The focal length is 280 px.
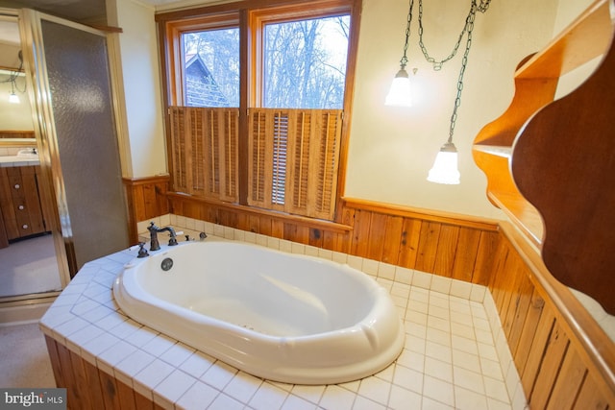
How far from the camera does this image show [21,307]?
80.0 inches

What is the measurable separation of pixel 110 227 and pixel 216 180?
0.95m

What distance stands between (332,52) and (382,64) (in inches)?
14.0

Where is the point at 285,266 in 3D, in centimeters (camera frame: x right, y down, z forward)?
(-15, 42, 190)

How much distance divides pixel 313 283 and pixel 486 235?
3.45ft

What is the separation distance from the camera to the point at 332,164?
1.76 m

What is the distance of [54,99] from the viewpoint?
1811 mm

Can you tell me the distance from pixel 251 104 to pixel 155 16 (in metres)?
1.07

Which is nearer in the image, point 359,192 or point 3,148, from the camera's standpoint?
point 359,192

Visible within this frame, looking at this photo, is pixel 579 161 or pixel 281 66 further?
pixel 281 66

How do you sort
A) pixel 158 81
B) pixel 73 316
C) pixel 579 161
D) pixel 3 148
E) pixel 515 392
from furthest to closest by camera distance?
pixel 3 148
pixel 158 81
pixel 73 316
pixel 515 392
pixel 579 161

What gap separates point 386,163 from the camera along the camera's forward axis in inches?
65.1

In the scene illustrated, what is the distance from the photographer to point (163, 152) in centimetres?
238

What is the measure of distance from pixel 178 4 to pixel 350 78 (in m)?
1.45

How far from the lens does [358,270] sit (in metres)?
1.80

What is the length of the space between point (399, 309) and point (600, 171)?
1193mm

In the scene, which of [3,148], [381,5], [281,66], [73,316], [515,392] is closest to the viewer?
[515,392]

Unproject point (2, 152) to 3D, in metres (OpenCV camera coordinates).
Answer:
(-3.38, -0.58, 3.05)

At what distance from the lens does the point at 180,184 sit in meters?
2.37

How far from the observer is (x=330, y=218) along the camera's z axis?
73.1 inches

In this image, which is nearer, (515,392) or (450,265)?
(515,392)

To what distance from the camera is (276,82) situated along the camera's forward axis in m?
1.93

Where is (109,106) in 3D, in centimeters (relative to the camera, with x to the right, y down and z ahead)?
(-149, -75, 208)
